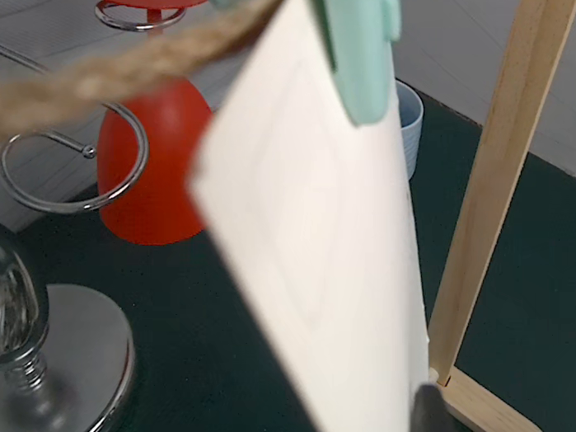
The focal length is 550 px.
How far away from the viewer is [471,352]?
50.5 centimetres

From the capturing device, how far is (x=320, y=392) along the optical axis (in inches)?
2.48

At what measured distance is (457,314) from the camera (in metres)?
0.405

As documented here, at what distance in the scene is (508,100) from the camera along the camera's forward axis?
0.894 ft

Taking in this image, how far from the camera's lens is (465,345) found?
509mm

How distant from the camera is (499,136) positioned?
290 mm
